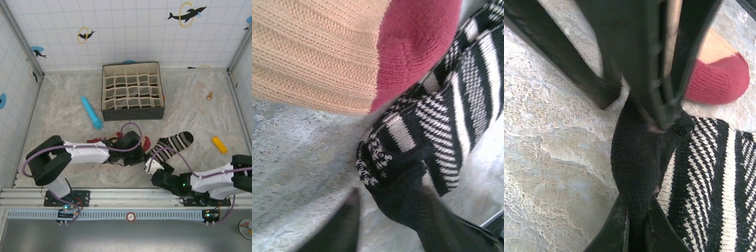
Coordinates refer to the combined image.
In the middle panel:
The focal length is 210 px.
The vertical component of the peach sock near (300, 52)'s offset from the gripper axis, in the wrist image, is 0.064 m up.
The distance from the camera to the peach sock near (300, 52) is 0.065 m.
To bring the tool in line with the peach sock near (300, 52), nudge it left.
